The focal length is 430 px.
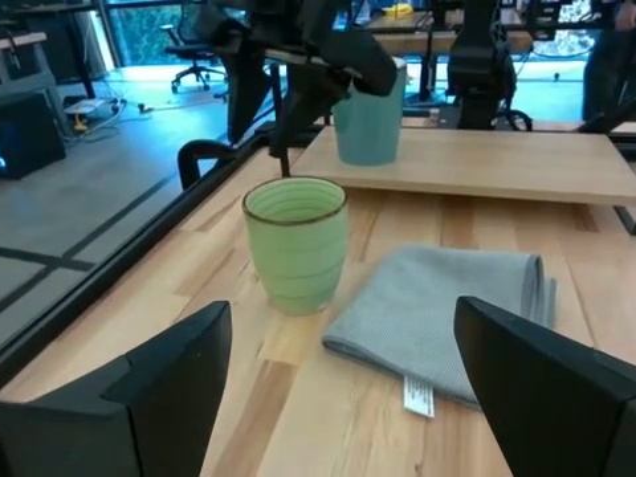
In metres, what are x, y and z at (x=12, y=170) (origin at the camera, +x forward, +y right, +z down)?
(2.915, -2.148, -0.480)

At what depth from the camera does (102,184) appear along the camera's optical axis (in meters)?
2.799

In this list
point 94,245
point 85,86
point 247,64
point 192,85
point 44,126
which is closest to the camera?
point 247,64

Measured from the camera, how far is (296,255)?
0.339 metres

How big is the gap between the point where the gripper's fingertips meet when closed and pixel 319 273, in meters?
0.249

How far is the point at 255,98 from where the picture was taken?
387mm

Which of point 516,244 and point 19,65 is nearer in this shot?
point 516,244

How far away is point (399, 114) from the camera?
53.4 cm

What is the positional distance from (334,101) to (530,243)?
0.271 m

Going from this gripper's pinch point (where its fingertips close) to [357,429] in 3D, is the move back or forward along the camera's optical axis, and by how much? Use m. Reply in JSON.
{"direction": "forward", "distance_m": 0.182}

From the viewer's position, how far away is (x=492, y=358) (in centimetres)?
9.0

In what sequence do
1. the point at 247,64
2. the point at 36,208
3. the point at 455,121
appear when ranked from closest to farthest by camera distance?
1. the point at 247,64
2. the point at 455,121
3. the point at 36,208

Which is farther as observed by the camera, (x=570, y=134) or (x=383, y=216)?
(x=570, y=134)

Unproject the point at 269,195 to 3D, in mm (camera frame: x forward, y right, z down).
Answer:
(385, -44, -38)

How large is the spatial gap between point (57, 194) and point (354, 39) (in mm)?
2964

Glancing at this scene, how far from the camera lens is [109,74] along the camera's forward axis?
5105 mm

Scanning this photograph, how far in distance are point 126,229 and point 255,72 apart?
2.132 meters

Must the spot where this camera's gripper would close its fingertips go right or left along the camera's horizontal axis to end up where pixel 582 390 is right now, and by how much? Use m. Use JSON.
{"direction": "right", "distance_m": 0.034}

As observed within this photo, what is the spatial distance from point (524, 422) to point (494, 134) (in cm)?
62.0

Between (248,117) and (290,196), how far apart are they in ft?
0.267

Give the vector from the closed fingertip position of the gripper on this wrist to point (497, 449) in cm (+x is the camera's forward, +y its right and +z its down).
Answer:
(16.5, 10.8, 11.5)

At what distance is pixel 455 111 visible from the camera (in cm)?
77.7

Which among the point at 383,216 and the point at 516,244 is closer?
the point at 516,244

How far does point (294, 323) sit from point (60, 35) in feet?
14.557

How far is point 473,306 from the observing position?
100mm

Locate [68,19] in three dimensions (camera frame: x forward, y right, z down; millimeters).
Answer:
(3677, -2199, -1930)

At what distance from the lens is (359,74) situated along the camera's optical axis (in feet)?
1.028
